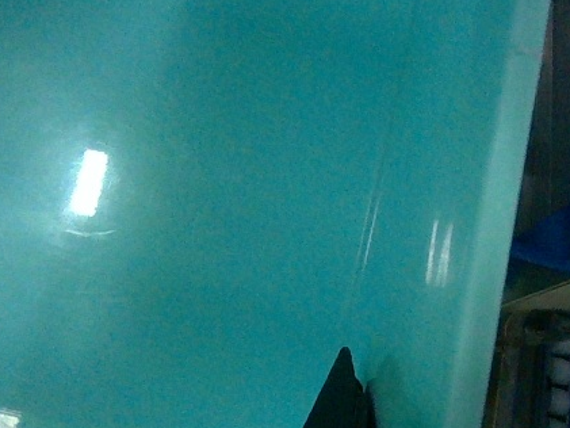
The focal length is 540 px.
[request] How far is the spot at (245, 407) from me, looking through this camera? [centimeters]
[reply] 15.4 centimeters.
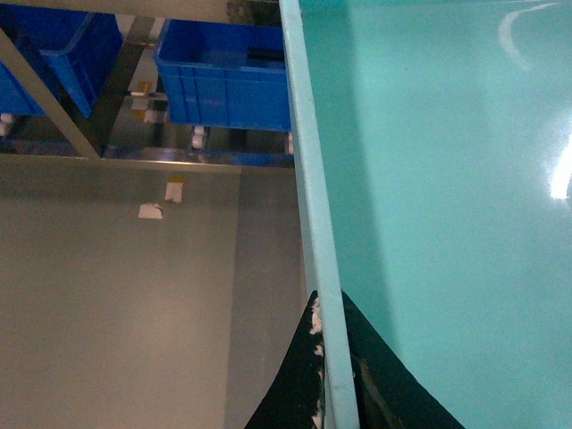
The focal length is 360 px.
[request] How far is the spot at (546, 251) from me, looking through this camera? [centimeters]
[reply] 17.0 centimeters.
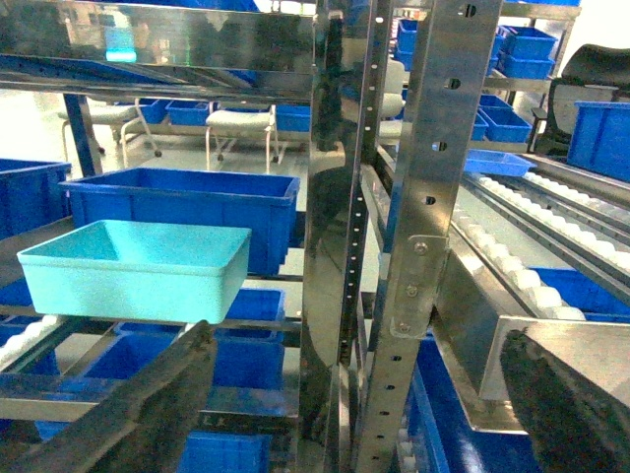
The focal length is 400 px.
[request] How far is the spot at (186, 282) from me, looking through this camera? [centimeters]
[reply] 60.6 centimeters.
